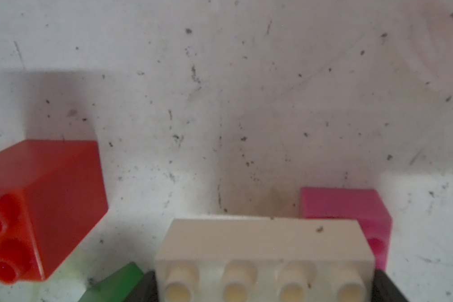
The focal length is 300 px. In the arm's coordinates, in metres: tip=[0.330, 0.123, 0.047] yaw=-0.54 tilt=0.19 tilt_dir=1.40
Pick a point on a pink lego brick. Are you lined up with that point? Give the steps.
Pink lego brick: at (325, 203)
Going straight down, the gripper lands at: (267, 283)
Error right in the image ≈ 0.021 m
Error up in the image ≈ 0.010 m
Image right, in the arm's axes = (cos(yaw), sin(yaw)) = (cos(-0.54), sin(-0.54)) = (0.858, -0.514)
Image up, in the arm's axes = (-sin(yaw), cos(yaw)) = (0.514, 0.858)
Move = error right × image right + error up × image up = 0.021 × (0.858, -0.514) + 0.010 × (0.514, 0.858) = (0.023, -0.002) m
Target = tip + move = (0.330, 0.123) + (0.023, -0.002) = (0.353, 0.121) m
Distance to move = √(0.023² + (-0.002)²) = 0.023 m
Lined up (within 0.02 m)? 0.023 ≥ 0.02, so no
